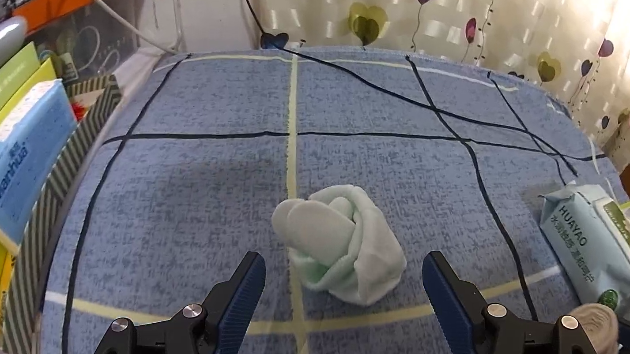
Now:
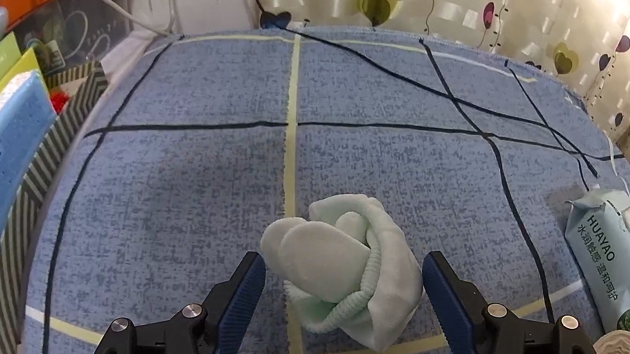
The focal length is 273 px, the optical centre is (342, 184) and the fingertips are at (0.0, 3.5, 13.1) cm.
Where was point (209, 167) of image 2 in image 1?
[224, 169]
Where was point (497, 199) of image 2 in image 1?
[473, 194]
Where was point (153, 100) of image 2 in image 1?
[168, 113]
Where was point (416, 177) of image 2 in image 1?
[398, 177]
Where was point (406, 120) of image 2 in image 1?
[391, 129]
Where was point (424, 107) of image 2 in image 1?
[408, 118]
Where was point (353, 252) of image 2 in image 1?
[342, 223]
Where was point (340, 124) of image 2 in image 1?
[334, 133]
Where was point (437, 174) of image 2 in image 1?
[417, 174]
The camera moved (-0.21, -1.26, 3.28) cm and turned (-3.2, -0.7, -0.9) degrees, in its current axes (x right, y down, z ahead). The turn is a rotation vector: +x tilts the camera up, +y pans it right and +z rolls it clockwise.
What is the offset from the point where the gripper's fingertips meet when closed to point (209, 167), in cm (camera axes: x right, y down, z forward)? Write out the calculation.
Same point in image 1: (224, 169)
Lens distortion: too large to triangulate
Depth ~ 16.0 cm
Right of the camera ~ -8.5 cm
Down from the camera ~ -1.1 cm
Offset = (right, down, depth) - fingertips = (-8.5, -1.1, 16.0) - (0.0, 3.5, 13.1) = (-8.5, -4.6, 2.9) cm
Between the fingers? no
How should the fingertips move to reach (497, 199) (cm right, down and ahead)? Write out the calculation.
Same point in image 1: (473, 194)
Lens distortion: too large to triangulate
Depth ~ 18.4 cm
Right of the camera ~ 11.9 cm
Down from the camera ~ 1.1 cm
Offset = (right, down, depth) - fingertips = (11.9, 1.1, 18.4) - (0.0, 3.5, 13.1) = (11.9, -2.4, 5.3) cm
Between the fingers? no
